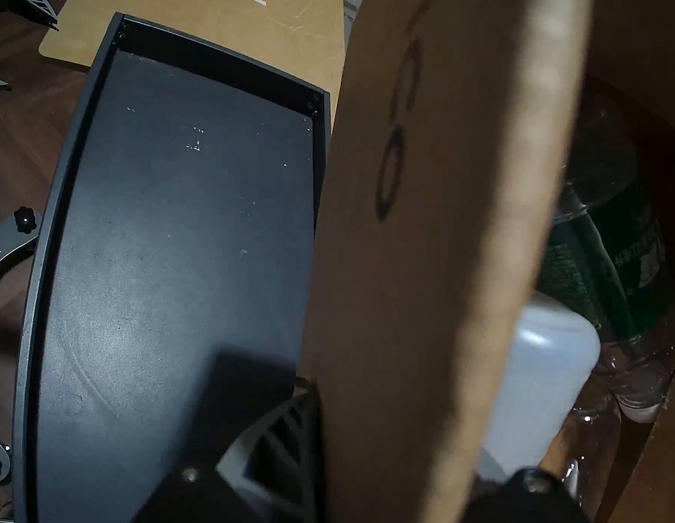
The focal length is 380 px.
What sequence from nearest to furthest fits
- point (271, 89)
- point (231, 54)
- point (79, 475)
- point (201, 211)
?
point (79, 475), point (201, 211), point (231, 54), point (271, 89)

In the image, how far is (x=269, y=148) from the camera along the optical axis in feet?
2.05

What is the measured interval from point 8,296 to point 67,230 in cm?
89.2

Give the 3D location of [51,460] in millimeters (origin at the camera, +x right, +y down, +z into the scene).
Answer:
(-295, 196, 326)

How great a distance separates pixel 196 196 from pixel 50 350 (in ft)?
0.87

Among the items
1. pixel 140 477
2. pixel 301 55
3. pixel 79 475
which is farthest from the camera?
pixel 301 55

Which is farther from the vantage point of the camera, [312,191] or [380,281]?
[312,191]

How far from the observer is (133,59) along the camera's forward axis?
1.752 ft

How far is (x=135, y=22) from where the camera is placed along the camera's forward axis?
0.49 meters

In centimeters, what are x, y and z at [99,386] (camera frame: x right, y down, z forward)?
(-26.1, 13.2, 38.0)

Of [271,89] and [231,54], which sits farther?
[271,89]

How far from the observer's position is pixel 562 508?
0.177 ft

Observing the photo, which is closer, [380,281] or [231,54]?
[380,281]

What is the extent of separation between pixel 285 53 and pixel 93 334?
28.29 inches

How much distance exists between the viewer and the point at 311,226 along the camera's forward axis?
61.6 cm

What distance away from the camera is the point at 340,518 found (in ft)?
0.21

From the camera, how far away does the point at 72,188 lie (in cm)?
41.9

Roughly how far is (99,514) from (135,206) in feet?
1.18

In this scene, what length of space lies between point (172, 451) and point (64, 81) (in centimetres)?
150.4

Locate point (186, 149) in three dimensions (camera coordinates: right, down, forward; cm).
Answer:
(-21.7, -16.1, 53.8)

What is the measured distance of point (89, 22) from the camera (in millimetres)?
598

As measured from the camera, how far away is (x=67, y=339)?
37.7 centimetres

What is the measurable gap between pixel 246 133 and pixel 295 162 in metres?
0.09
